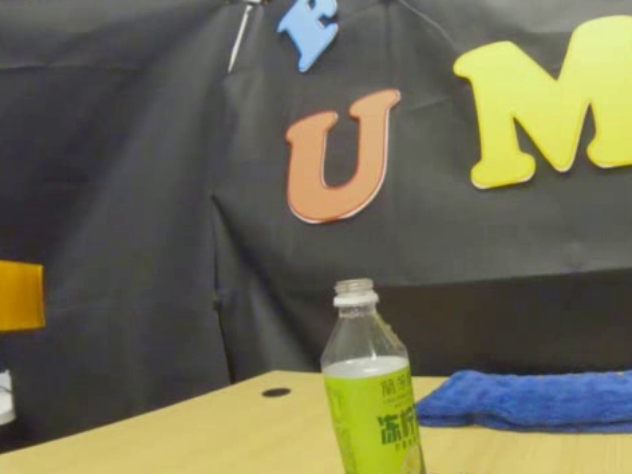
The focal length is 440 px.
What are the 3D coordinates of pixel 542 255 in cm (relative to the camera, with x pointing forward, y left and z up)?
(61.4, -35.5, -2.8)

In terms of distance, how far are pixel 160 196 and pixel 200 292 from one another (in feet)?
1.12

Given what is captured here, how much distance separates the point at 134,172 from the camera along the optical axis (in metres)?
1.22

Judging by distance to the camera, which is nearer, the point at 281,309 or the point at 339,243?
the point at 339,243

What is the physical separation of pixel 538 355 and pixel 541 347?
17 millimetres

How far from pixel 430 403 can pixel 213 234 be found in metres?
0.92

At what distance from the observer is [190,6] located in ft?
4.61

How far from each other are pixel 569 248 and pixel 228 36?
1458 mm

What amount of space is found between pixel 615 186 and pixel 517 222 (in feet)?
0.58

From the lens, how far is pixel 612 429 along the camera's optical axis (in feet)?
1.11

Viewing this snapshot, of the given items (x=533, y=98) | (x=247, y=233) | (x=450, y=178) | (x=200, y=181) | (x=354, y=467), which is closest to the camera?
(x=354, y=467)

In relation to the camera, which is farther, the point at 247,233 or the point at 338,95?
the point at 247,233

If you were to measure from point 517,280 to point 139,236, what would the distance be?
101.0cm

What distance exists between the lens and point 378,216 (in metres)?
0.87

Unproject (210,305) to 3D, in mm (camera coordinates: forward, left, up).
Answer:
(1224, 314, -213)

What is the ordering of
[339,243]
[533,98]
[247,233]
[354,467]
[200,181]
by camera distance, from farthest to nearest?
1. [200,181]
2. [247,233]
3. [339,243]
4. [533,98]
5. [354,467]

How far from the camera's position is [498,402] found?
48.0 cm

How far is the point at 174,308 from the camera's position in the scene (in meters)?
1.18

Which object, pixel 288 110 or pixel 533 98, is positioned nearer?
pixel 533 98

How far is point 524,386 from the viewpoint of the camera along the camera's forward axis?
0.52 metres

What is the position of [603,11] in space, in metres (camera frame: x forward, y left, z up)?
(0.556, -0.459, 0.497)

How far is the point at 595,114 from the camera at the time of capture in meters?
0.57

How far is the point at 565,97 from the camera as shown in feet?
1.99
